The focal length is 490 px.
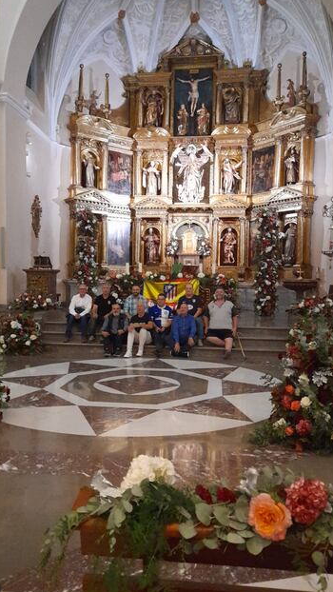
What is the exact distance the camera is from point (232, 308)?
31.4 ft

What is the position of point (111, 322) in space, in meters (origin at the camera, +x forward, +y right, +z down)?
(9.55, -1.07, 0.51)

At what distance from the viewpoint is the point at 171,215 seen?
18.7 m

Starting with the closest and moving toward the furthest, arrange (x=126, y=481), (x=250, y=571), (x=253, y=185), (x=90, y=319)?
(x=126, y=481), (x=250, y=571), (x=90, y=319), (x=253, y=185)

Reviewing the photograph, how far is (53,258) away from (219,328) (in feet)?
30.5

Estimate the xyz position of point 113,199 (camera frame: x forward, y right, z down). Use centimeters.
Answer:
(1819, -196, -359)

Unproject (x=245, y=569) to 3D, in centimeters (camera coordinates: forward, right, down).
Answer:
(257, 42, 143)

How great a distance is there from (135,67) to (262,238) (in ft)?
32.5

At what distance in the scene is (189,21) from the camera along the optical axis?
18484mm

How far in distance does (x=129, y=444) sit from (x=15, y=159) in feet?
35.3

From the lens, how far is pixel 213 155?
1857cm

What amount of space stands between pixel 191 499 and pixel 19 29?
13726 millimetres

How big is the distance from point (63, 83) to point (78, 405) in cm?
1465

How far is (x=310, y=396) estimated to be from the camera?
14.2 ft

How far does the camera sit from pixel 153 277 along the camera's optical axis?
1159cm

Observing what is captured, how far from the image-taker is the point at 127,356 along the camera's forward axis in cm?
924

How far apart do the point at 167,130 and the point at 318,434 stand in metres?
16.4

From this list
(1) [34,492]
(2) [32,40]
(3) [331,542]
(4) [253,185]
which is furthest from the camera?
(4) [253,185]

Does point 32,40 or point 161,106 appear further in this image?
point 161,106

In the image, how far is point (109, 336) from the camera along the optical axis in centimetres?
948

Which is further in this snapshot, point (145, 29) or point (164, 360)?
point (145, 29)

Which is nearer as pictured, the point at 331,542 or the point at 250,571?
the point at 331,542

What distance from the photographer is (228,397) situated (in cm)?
632
